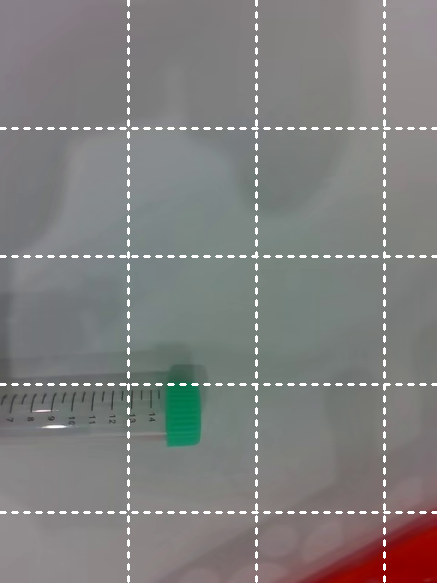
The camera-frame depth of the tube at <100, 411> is 18.2 centimeters.
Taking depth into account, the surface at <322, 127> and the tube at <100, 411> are 11.3 centimeters apart.
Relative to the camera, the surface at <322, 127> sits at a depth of 16.2 centimeters.
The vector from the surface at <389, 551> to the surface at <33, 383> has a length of 15.2 centimeters.
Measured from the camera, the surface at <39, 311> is 17.2 centimeters away.
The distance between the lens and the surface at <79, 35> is 14.6 centimeters.
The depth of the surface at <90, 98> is 15.2 centimeters.
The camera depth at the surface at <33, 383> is 18.0 centimeters.
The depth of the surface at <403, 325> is 19.1 centimeters.
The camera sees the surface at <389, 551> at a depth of 22.0 centimeters.
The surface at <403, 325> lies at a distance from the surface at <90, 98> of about 12.4 centimeters.
